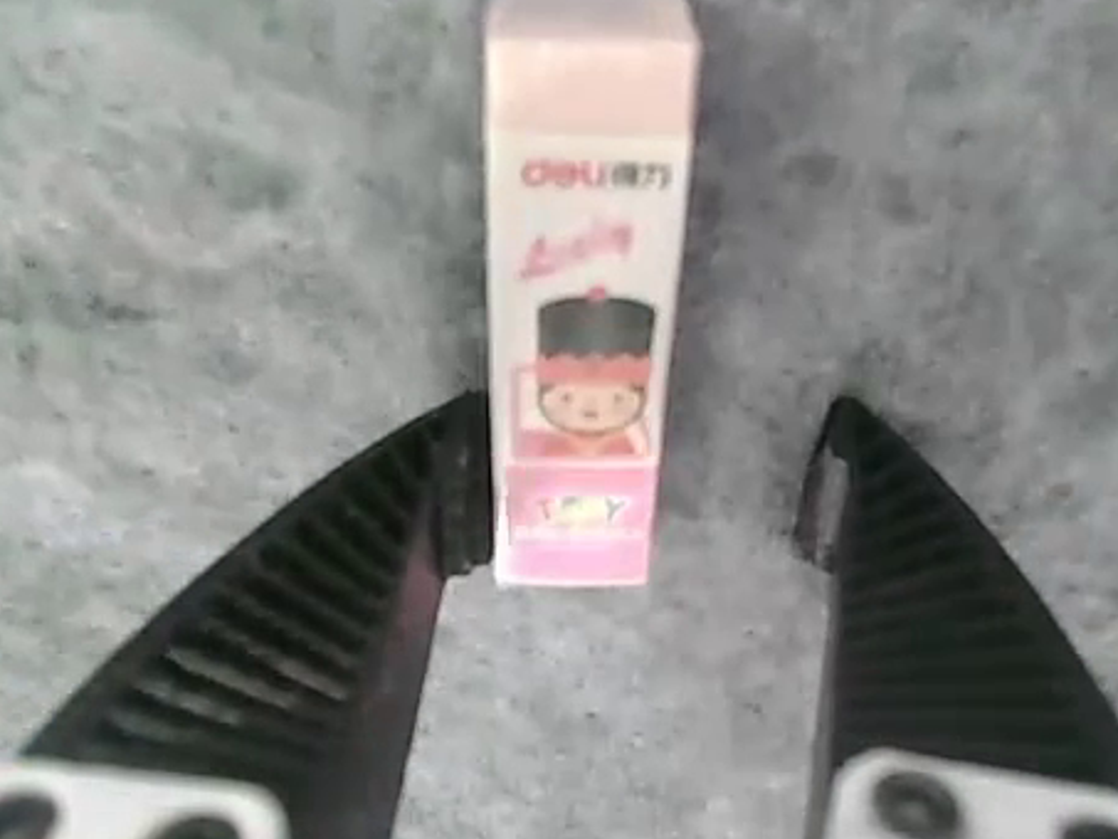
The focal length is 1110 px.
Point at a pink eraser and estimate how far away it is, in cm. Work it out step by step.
Pixel: (591, 262)
Opposite edges: (486, 277), (676, 281)
Size in pixels = sqrt((676 - 486)**2 + (281 - 277)**2) = 190 px
Actual size ~ 1.5 cm
Depth = focal length * actual size / size in pixels = 1110 * 1.5 / 190 = 8.8 cm
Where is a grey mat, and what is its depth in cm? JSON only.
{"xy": [72, 35], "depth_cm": 9.9}
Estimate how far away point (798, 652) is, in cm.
14.0
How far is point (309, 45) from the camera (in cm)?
9.9
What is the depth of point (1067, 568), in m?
0.130
